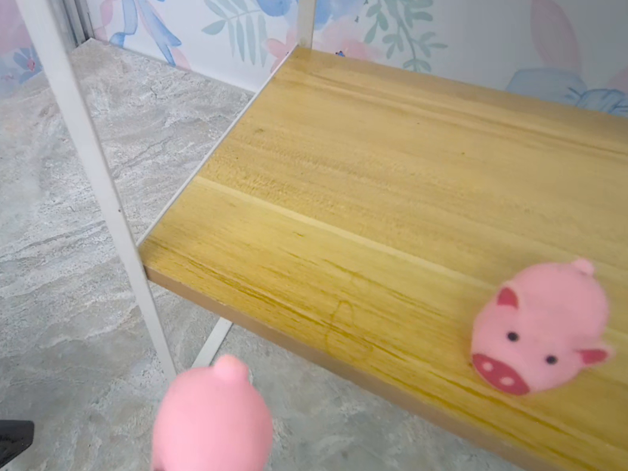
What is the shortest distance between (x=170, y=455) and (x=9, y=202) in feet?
1.454

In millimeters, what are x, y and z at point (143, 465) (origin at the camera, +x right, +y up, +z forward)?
(-120, -154, 257)

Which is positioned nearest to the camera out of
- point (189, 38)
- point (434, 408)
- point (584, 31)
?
point (434, 408)

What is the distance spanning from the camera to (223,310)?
0.166m

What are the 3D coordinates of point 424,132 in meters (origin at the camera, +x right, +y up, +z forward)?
(0.056, 0.052, 0.250)

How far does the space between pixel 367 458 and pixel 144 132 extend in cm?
41.2

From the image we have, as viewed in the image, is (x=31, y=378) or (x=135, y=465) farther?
(x=31, y=378)

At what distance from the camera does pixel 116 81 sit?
543mm

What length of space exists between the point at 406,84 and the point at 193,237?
0.168m

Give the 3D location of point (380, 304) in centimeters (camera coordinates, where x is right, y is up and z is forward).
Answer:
(2.5, -2.7, 17.5)

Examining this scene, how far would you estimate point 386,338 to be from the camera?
16.5 centimetres

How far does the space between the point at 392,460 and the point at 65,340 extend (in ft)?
0.884

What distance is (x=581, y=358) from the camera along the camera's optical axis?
0.147m

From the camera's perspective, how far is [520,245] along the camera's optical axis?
20.5 centimetres

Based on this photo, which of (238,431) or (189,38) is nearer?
(238,431)

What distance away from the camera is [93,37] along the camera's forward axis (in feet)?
2.121

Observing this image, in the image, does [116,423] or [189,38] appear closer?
[116,423]

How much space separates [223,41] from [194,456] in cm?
57.3

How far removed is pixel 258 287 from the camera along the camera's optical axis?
0.170m

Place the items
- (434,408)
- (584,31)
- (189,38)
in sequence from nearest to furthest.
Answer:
1. (434,408)
2. (584,31)
3. (189,38)

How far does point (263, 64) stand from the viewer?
0.554 meters

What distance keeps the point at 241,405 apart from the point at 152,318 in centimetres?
13.6

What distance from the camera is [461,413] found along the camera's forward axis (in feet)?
0.500
